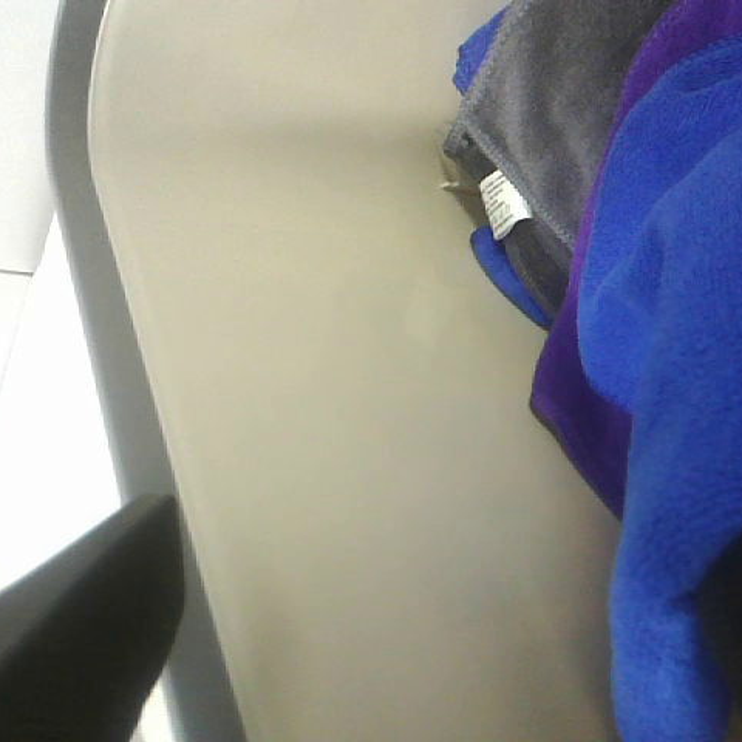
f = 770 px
hmm, the purple cloth at (591, 425)... left of my hand or right?
Answer: right
How far laterally do the gripper fingers have to travel to be aligned with the white tag at (504, 204)? Use centimetres. Use signs: + is right.
Answer: 3.3
wrist view, how much up or down to line the jaws with the white tag at (504, 204)? Use centimetres. Positive means up.
Answer: 1.5
From the tips of the fingers, how far forward along the approach axis is the purple cloth at (591, 425)? Use centimetres.
Answer: 12.9
Robot, how far forward along the tool axis is the white tag at (504, 204) from your fingertips? Use centimetres.
Answer: 20.1
